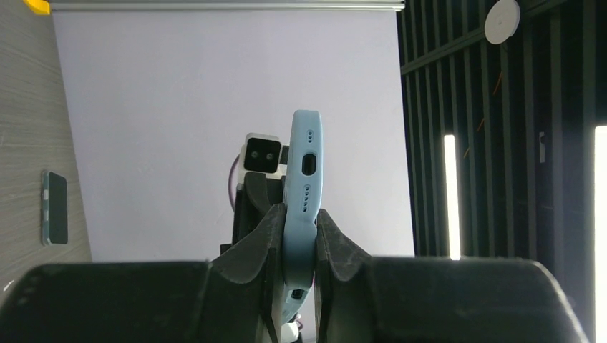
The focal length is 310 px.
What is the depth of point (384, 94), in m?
0.96
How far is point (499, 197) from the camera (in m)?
2.09
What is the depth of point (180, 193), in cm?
84.3
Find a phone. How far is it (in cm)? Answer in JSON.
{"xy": [54, 181], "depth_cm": 62.7}
